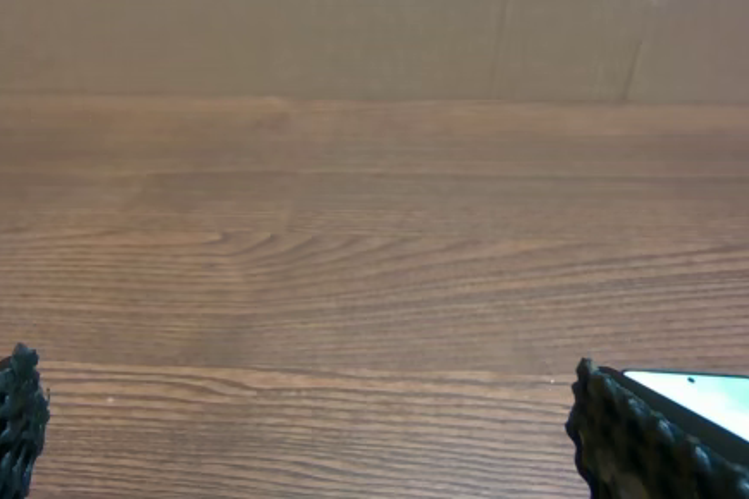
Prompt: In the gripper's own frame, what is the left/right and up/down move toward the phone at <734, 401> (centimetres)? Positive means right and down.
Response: [20.9, 14.3]

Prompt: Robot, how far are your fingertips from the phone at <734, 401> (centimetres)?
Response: 28.4

